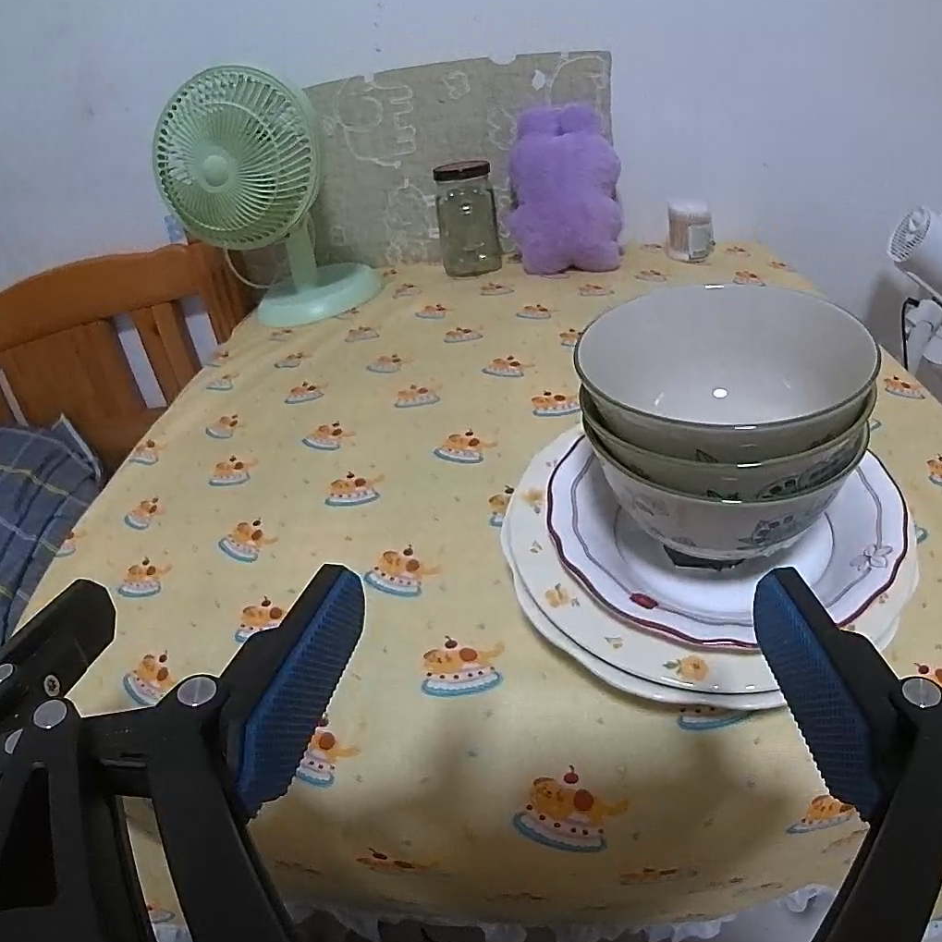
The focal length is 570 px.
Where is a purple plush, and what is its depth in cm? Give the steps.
Location: (567, 204)
Endpoints: (511, 192), (617, 186)
Apparent size = √((617 - 511)² + (192 - 186)²) = 106 px
True size ≈ 13.1 cm
Depth = focal length · true size / apparent size = 570 · 13.1 / 106 = 70.4 cm
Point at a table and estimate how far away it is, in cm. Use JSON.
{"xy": [377, 435], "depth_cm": 41.7}
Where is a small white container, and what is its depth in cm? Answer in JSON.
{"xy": [689, 230], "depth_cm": 68.0}
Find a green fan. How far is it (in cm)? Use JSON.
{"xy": [238, 195], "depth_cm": 49.8}
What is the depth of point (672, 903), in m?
0.15
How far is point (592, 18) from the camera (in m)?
0.61
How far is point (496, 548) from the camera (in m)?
0.32
